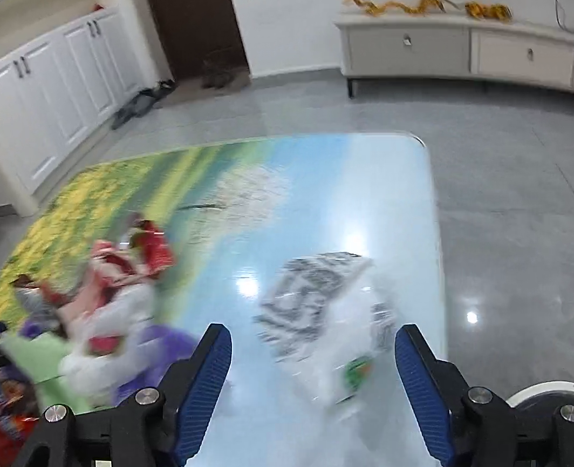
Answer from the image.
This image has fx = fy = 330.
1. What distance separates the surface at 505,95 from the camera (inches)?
54.6 inches
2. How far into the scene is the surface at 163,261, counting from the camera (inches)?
10.2 inches
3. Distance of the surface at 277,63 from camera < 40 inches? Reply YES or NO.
NO
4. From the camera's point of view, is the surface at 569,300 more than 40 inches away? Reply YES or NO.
NO
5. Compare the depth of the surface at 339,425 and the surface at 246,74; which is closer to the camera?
the surface at 339,425
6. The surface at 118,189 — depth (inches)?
16.4 inches
